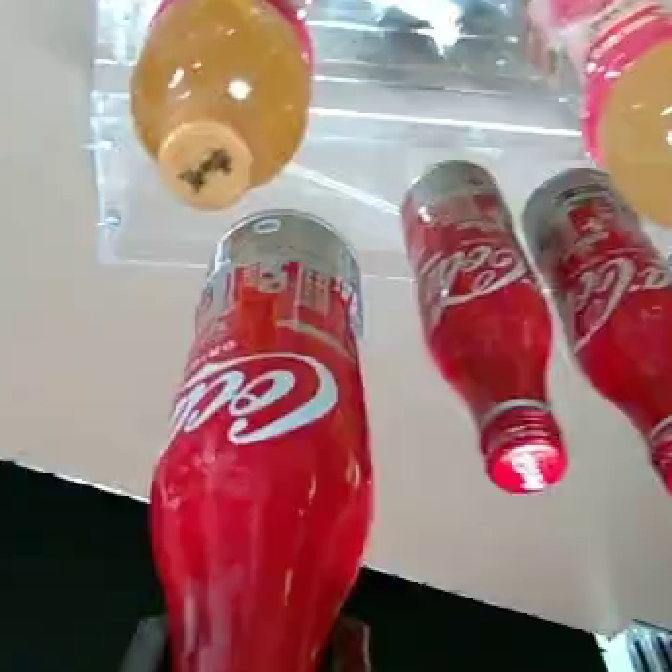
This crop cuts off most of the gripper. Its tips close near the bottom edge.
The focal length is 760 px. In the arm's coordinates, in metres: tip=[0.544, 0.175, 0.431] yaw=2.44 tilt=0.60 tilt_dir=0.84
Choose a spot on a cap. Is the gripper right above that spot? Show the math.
Cap: at (204, 153)
Going straight down, the gripper lands at: (303, 37)
Error right in the picture ≈ -0.023 m
Error up in the picture ≈ 0.049 m (measured in the arm's xy plane; from this camera angle, the point appears below the landing spot)
Picture right, in the arm's axes = (cos(yaw), sin(yaw)) = (cos(2.44), sin(2.44)) = (-0.764, 0.645)
Picture up, in the arm's axes = (-sin(yaw), cos(yaw)) = (-0.645, -0.764)
Move = error right * picture right + error up * picture up = -0.023 * (-0.764, 0.645) + 0.049 * (-0.645, -0.764) = (-0.014, -0.052) m
Target = tip + move = (0.544, 0.175) + (-0.014, -0.052) = (0.530, 0.123) m
Distance to move = sqrt((-0.014)^2 + (-0.052)^2) = 0.054 m
Lined up (within 0.02 m)? 0.054 >= 0.02, so no
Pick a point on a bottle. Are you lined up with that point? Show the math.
Bottle: at (481, 303)
Going straight down, the gripper lands at: (303, 37)
Error right in the picture ≈ 0.075 m
Error up in the picture ≈ -0.024 m
Picture right, in the arm's axes = (cos(yaw), sin(yaw)) = (cos(2.44), sin(2.44)) = (-0.764, 0.645)
Picture up, in the arm's axes = (-sin(yaw), cos(yaw)) = (-0.645, -0.764)
Move = error right * picture right + error up * picture up = 0.075 * (-0.764, 0.645) + (-0.024) * (-0.645, -0.764) = (-0.042, 0.067) m
Target = tip + move = (0.544, 0.175) + (-0.042, 0.067) = (0.502, 0.242) m
Distance to move = sqrt((-0.042)^2 + 0.067^2) = 0.079 m
Lined up (within 0.02 m)? 0.079 >= 0.02, so no
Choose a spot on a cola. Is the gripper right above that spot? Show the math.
Cola: at (630, 315)
Going straight down, the gripper lands at: (303, 37)
Error right in the picture ≈ 0.135 m
Error up in the picture ≈ -0.031 m
Picture right, in the arm's axes = (cos(yaw), sin(yaw)) = (cos(2.44), sin(2.44)) = (-0.764, 0.645)
Picture up, in the arm's axes = (-sin(yaw), cos(yaw)) = (-0.645, -0.764)
Move = error right * picture right + error up * picture up = 0.135 * (-0.764, 0.645) + (-0.031) * (-0.645, -0.764) = (-0.083, 0.111) m
Target = tip + move = (0.544, 0.175) + (-0.083, 0.111) = (0.461, 0.286) m
Distance to move = sqrt((-0.083)^2 + 0.111^2) = 0.139 m
Lined up (within 0.02 m)? 0.139 >= 0.02, so no
